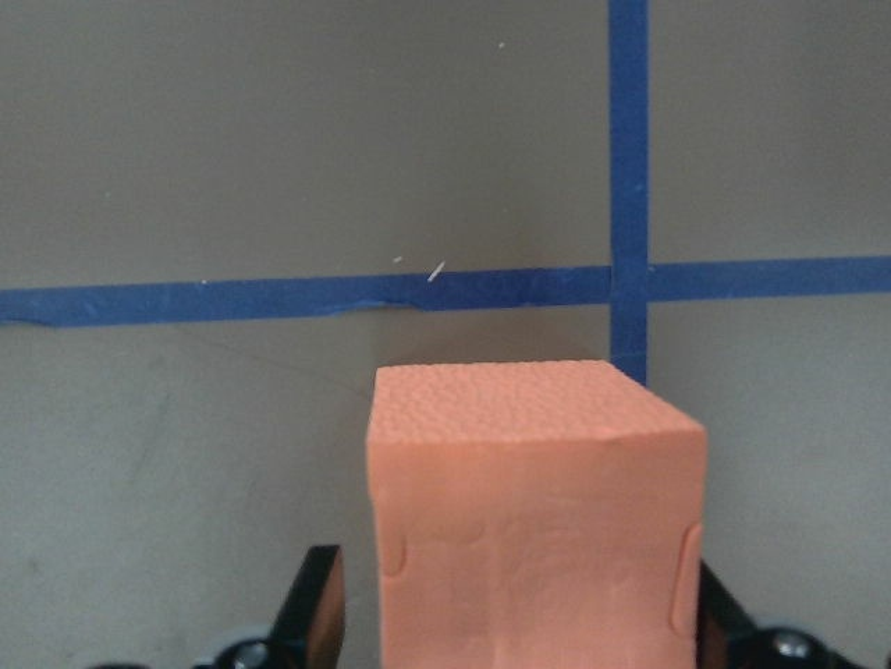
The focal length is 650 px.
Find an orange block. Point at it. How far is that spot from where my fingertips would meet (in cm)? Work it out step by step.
Where the fingertips would meet: at (496, 570), depth ≈ 16.0 cm
Orange block: at (536, 517), depth ≈ 11.0 cm
Ahead = object depth − fingertip depth = 11.0 − 16.0 = -5.0 cm
Right of the fingertips ≈ 0.3 cm
Down from the fingertips ≈ -2.7 cm
Straight-line distance = √(ahead² + right² + down²) = √((-5.0)² + 0.3² + (-2.7)²) = 5.7 cm
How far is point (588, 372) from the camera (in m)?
0.15
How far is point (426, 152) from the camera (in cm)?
15.6
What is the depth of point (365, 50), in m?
0.15
